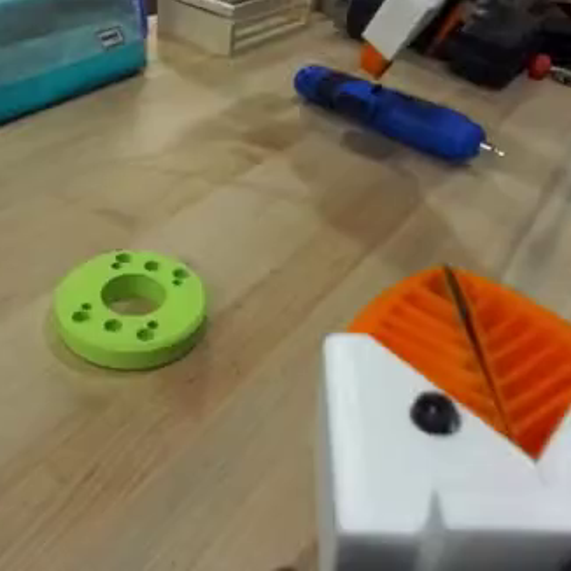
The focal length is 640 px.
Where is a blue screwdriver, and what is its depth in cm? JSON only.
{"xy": [424, 125], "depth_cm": 61.5}
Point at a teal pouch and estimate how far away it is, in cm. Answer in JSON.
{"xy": [30, 42], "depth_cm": 57.0}
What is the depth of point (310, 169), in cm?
57.7
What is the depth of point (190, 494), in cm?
30.8
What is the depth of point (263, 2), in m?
0.79
